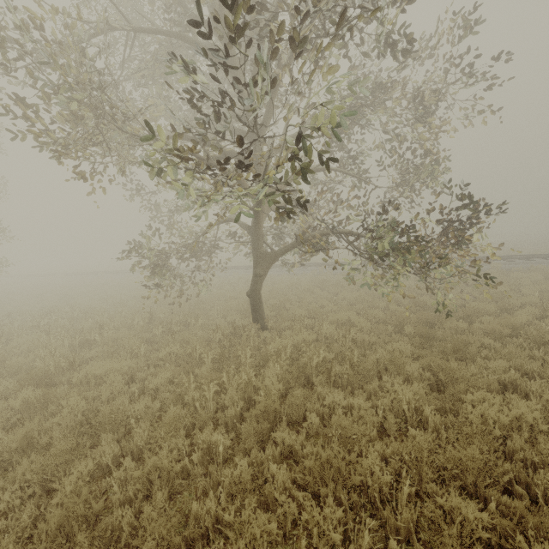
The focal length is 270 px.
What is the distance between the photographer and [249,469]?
3.64 m

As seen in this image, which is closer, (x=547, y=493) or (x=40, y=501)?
(x=547, y=493)

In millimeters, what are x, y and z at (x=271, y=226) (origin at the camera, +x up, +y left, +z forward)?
(2121, 134, 12227)

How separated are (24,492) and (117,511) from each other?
1.67m

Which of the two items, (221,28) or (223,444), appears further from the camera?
(221,28)

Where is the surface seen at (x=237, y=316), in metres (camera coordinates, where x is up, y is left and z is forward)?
(-1.69, 1.52, 11.16)

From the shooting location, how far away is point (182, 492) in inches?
149

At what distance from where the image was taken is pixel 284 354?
6.85 meters

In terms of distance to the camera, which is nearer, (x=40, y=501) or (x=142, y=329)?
(x=40, y=501)

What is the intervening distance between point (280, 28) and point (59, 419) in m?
7.03

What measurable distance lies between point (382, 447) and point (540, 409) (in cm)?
310

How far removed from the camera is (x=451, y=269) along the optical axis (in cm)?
685

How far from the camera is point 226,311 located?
11.7 metres

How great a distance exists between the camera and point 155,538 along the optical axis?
3078 mm

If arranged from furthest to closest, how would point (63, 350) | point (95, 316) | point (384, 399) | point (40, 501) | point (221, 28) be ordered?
point (95, 316)
point (63, 350)
point (221, 28)
point (384, 399)
point (40, 501)

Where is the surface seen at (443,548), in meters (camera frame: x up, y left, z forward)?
(-2.75, -1.70, 2.75)

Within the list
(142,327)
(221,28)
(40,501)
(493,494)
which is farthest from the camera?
(142,327)

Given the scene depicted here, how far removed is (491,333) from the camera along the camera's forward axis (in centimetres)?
737

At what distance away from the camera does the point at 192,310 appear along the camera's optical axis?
1303cm

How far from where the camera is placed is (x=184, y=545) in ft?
9.39

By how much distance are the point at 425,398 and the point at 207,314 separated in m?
8.51

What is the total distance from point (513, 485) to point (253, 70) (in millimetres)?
9888
